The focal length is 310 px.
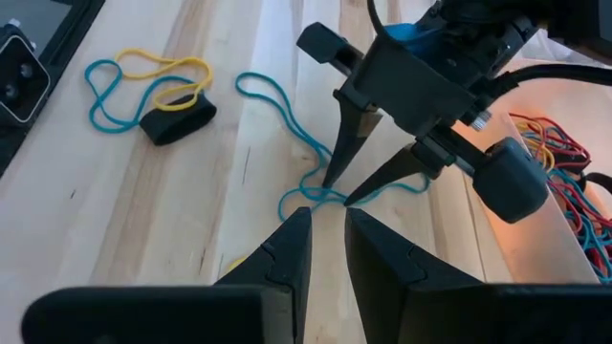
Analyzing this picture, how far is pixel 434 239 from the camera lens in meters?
0.266

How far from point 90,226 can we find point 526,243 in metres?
0.330

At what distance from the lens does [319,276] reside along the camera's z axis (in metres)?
0.226

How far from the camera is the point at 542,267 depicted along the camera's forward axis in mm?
247

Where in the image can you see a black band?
(179, 121)

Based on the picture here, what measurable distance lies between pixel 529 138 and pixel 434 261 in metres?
0.366

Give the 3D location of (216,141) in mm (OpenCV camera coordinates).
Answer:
(-71, -24, 252)

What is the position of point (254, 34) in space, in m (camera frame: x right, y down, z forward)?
(-0.052, -0.140, 0.318)

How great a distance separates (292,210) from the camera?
24.3 cm

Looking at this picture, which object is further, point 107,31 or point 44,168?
point 107,31

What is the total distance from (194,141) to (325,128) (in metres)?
0.115

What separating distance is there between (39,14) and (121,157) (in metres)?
0.154

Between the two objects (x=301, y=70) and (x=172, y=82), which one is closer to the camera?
(x=172, y=82)

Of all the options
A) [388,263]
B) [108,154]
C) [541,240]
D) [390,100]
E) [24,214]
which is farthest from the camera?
[541,240]

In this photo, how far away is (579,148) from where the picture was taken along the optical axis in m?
0.338

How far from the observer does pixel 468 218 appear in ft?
0.940

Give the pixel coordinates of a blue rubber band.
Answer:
[286,120]

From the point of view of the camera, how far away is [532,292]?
36 millimetres

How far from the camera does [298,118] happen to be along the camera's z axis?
28.6cm
